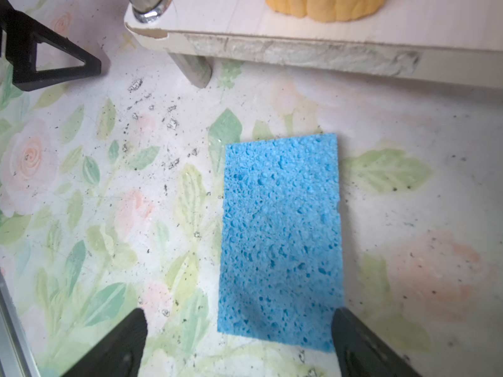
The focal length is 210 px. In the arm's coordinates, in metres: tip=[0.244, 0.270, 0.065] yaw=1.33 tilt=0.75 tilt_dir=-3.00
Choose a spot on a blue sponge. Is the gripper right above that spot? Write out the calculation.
Blue sponge: at (281, 270)
Where the gripper would land: (258, 300)
Gap right in the image ≈ 0.014 m
Gap up in the image ≈ 0.017 m
Image right, in the arm's axes = (cos(yaw), sin(yaw)) = (cos(1.33), sin(1.33)) = (0.238, 0.971)
Image up, in the arm's axes = (-sin(yaw), cos(yaw)) = (-0.971, 0.238)
Move = gap right * image right + gap up * image up = 0.014 * (0.238, 0.971) + 0.017 * (-0.971, 0.238) = (-0.013, 0.018) m
Target = tip + move = (0.244, 0.270) + (-0.013, 0.018) = (0.231, 0.288) m
Distance to move = sqrt((-0.013)^2 + 0.018^2) = 0.022 m
Lined up (within 0.02 m)? 0.022 >= 0.02, so no
